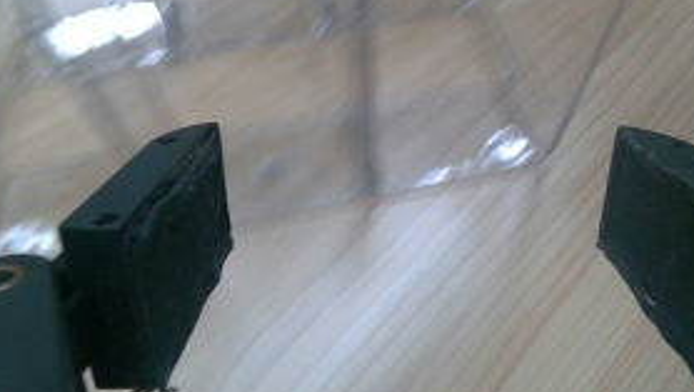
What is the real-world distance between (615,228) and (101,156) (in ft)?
0.71

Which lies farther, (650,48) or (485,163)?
(650,48)

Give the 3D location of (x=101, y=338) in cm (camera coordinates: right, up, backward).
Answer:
(-3.3, -1.9, -7.7)

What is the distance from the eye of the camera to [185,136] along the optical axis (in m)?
0.10

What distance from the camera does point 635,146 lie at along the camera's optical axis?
0.09 m

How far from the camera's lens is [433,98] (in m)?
0.25

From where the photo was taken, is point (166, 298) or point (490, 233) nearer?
point (166, 298)

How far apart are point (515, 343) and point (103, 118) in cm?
20.3

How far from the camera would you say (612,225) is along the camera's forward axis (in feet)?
0.34

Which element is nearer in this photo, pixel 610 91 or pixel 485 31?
pixel 610 91

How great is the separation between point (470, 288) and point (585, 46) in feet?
0.49

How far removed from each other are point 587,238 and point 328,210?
10.6 centimetres

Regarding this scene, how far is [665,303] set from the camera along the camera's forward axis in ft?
0.28

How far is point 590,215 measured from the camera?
0.717 ft

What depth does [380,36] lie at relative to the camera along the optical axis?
275mm

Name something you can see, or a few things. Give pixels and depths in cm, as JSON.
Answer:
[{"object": "organizer", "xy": [353, 28], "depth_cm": 27.9}]

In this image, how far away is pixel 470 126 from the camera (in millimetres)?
244

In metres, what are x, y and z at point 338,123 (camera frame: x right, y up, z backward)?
(-0.004, 0.033, -0.248)
